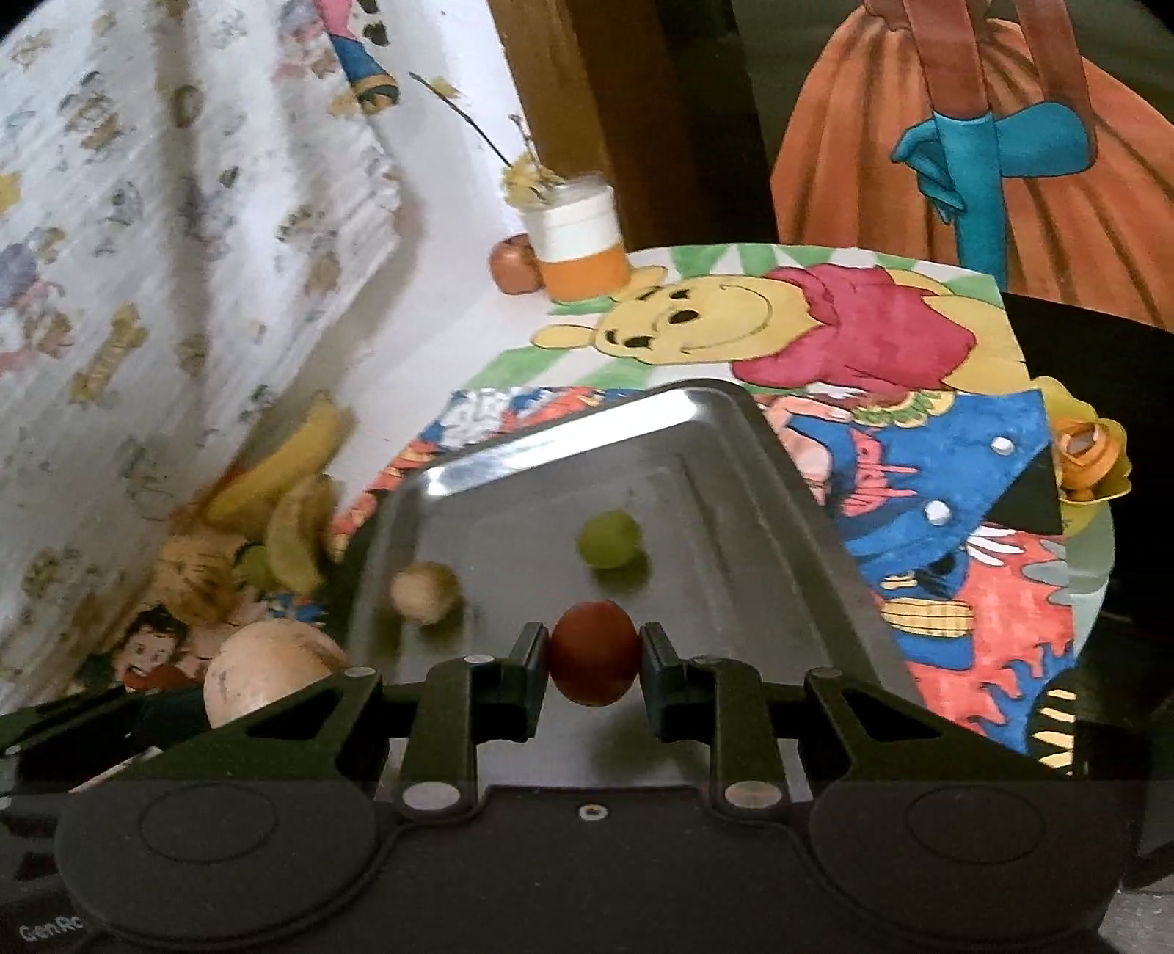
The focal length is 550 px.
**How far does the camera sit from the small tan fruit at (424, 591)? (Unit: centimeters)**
22.2 centimeters

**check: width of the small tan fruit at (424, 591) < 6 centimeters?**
Yep

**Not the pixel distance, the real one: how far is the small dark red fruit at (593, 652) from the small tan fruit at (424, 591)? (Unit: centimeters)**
11.8 centimeters

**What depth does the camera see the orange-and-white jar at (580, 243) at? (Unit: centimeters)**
42.1 centimeters

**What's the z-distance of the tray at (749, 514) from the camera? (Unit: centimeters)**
22.9 centimeters

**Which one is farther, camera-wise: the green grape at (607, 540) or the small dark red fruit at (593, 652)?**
The green grape

